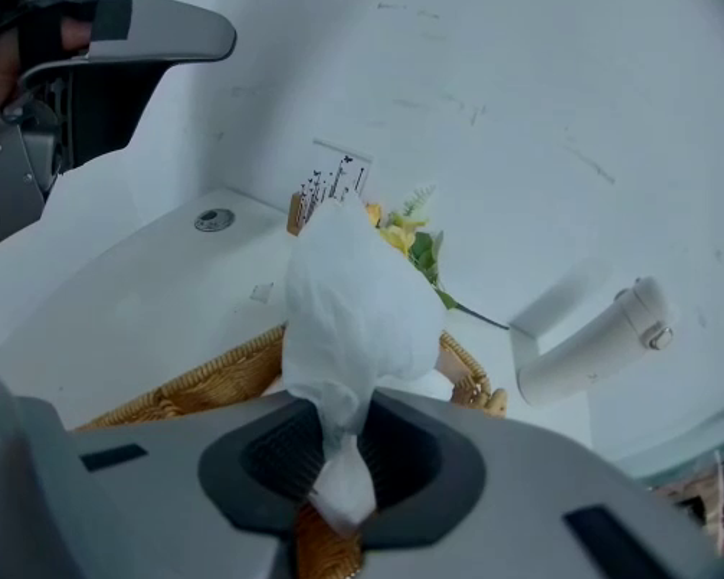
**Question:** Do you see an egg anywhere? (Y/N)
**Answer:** N

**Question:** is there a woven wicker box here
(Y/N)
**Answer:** Y

